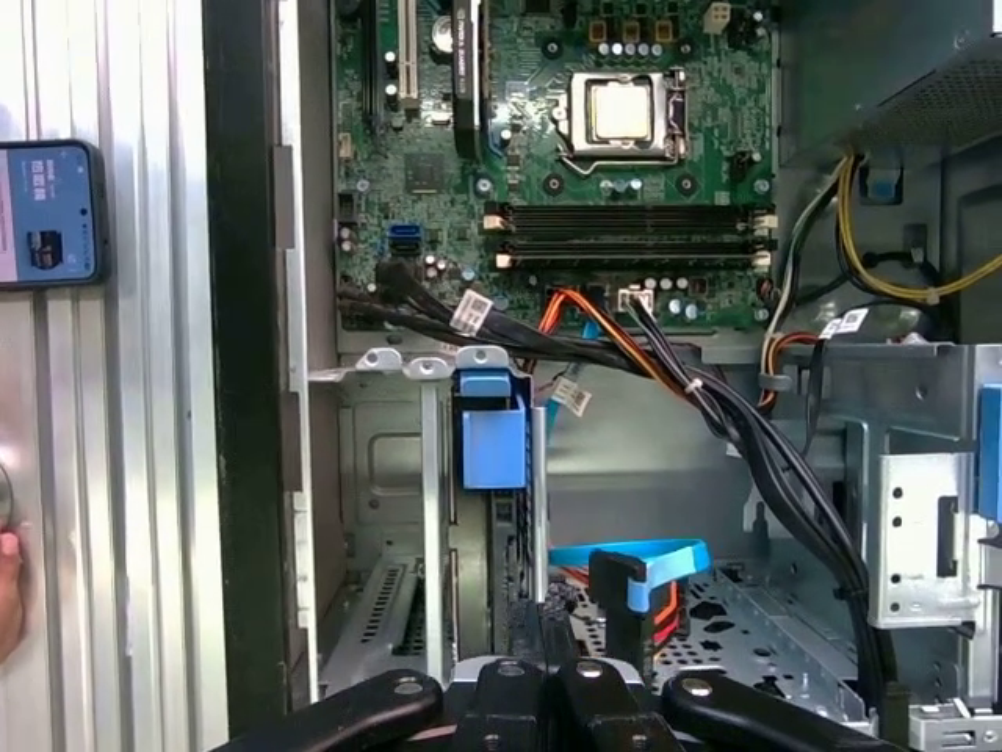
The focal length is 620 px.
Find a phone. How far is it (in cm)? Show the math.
Location: (52, 213)
Endpoints: (54, 140), (54, 285)
Apparent size = 285 - 140 = 145 px
Physical size ≈ 7.9 cm
Depth = focal length × physical size / apparent size = 620 × 7.9 / 145 = 33.8 cm
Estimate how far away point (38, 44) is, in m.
0.344
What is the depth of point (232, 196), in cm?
18.4
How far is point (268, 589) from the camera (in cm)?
19.1
